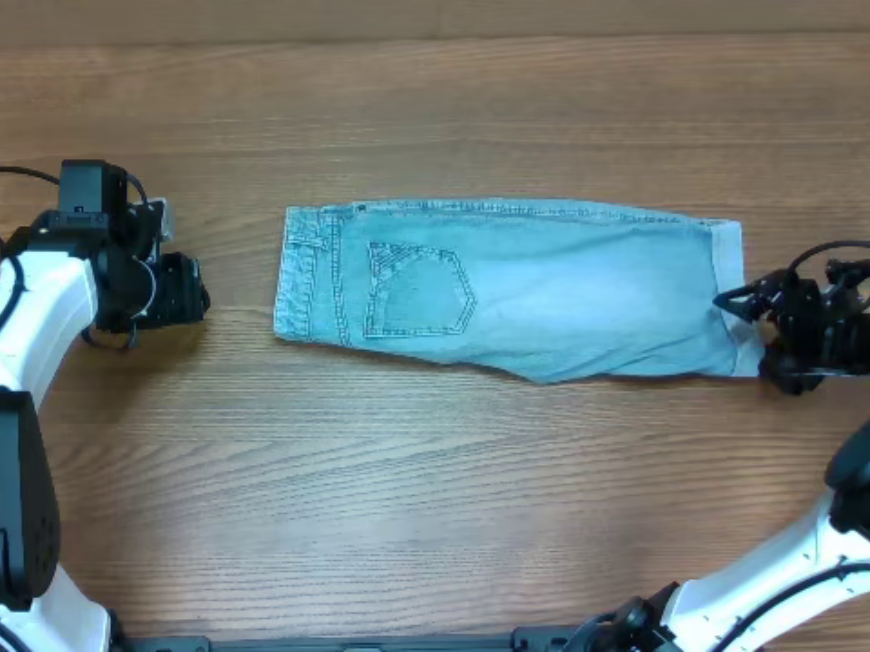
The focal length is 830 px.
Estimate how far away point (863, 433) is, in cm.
54.3
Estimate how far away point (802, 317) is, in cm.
82.7
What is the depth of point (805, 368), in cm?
83.9
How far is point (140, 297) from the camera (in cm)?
77.1
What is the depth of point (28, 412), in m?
0.460
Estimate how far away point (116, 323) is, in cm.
81.8
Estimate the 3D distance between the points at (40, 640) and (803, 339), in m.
0.743
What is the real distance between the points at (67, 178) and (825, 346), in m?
0.723
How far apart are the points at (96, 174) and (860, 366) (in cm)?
72.0
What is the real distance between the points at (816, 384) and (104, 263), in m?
0.716
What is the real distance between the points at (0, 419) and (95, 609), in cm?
28.2
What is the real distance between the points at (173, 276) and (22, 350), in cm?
30.2
